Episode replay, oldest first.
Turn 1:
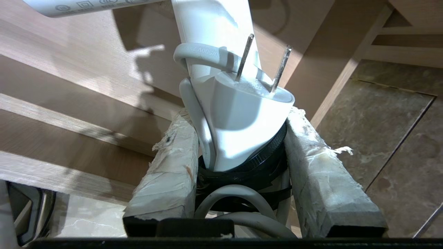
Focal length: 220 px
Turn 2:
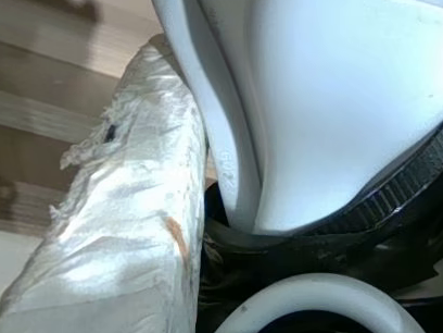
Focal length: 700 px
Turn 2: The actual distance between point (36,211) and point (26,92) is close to 101 mm.
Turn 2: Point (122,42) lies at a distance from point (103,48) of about 14 mm.
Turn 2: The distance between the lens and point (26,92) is 398 mm.
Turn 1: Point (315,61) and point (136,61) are 307 mm apart.
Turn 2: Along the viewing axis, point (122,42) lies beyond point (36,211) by 184 mm.
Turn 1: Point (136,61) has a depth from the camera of 377 mm.
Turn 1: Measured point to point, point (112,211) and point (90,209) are 65 mm apart.
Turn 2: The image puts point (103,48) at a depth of 504 mm.
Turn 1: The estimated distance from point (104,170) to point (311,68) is 352 mm.
